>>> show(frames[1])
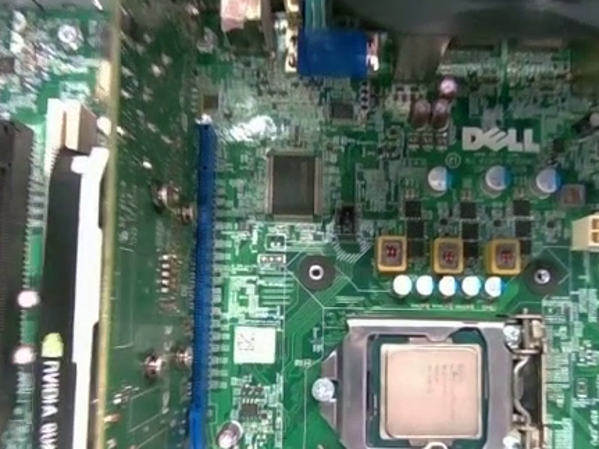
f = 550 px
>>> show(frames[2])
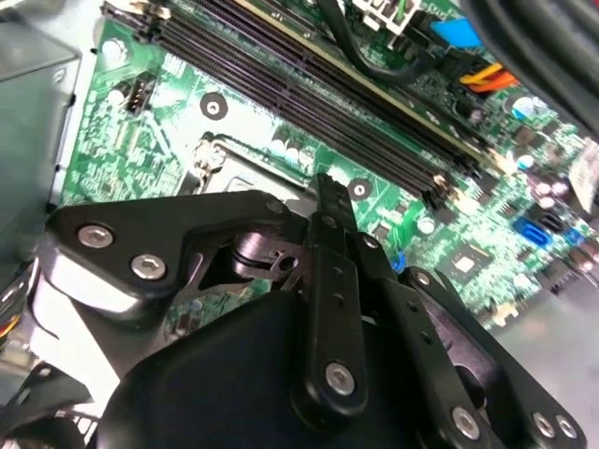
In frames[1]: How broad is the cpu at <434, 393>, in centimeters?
3.2
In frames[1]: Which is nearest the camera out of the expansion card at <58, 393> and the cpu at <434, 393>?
expansion card
